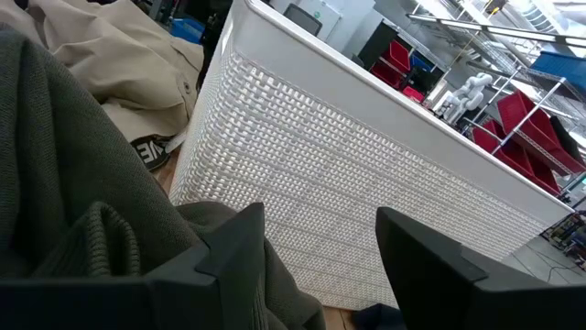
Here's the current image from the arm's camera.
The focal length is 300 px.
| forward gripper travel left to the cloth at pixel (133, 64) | 26.0 cm |
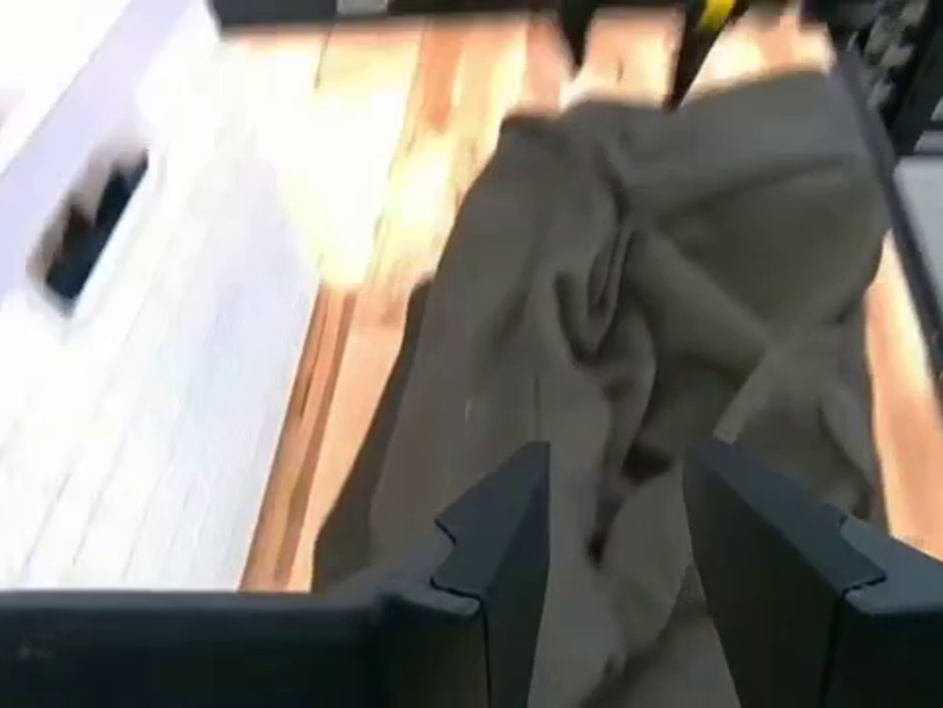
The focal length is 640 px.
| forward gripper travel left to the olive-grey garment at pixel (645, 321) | 25.1 cm |
